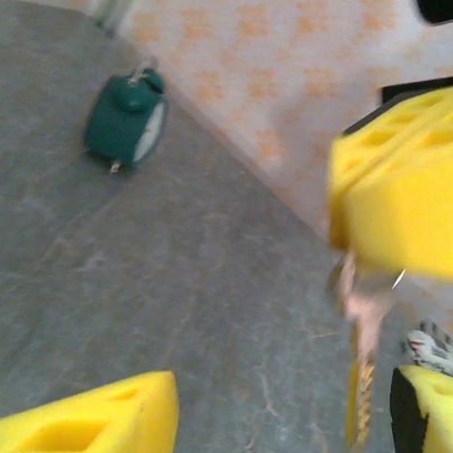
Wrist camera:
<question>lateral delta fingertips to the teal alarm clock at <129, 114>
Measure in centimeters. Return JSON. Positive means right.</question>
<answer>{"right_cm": -15}</answer>
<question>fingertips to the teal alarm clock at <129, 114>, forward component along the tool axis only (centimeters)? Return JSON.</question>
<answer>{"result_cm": 35}</answer>
